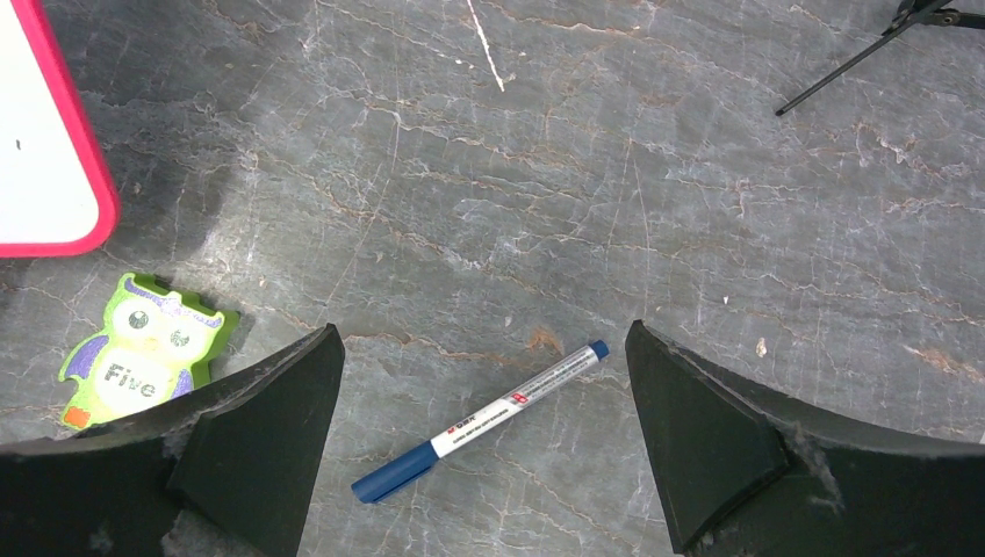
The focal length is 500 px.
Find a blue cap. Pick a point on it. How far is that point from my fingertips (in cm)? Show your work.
Where the fingertips would meet: pixel (484, 336), depth: about 15.0 cm
Blue cap: pixel (401, 470), depth: about 23.7 cm
Ahead = object depth - fingertip depth = 23.7 - 15.0 = 8.7 cm
Right of the fingertips: about -4.0 cm
Down from the fingertips: about 7.4 cm
Total distance = sqrt(ahead^2 + right^2 + down^2) = sqrt(8.7^2 + (-4.0)^2 + 7.4^2) = 12.1 cm
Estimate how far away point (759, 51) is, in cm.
29.0
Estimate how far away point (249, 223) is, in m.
0.244
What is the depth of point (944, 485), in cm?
4.7
